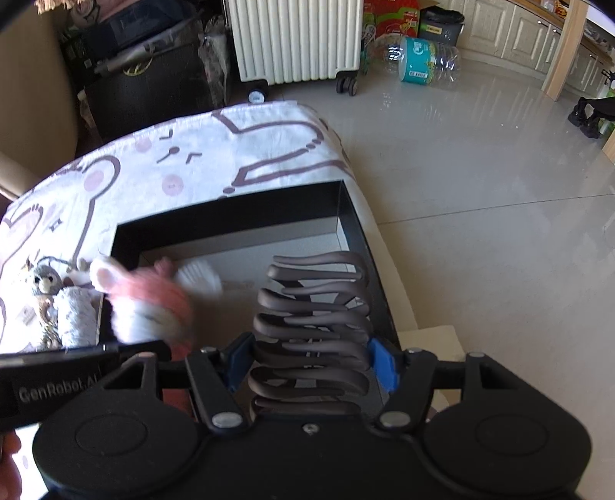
the surface at (x=550, y=358) observed depth - 36.6 cm
d(the surface at (x=227, y=263), the surface at (x=529, y=376)) - 49.2 cm
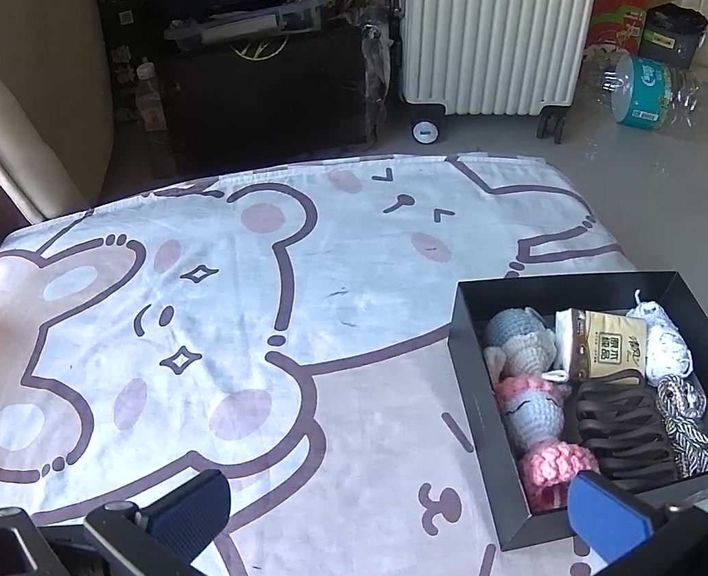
the surface at (x=355, y=119) observed depth - 87.4 cm
d(the surface at (x=309, y=425), the surface at (x=152, y=284)) - 22.4 cm
